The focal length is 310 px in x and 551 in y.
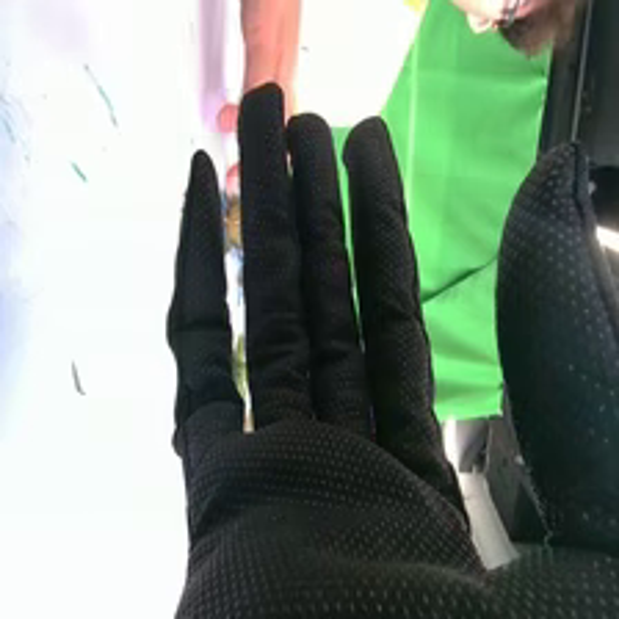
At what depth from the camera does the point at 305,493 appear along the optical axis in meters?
0.07

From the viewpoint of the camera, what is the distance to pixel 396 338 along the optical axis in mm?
99

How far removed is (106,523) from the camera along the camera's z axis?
0.16 meters

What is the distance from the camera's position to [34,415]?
0.12m

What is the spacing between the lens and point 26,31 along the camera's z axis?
0.366 feet

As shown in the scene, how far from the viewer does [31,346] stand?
0.12 meters
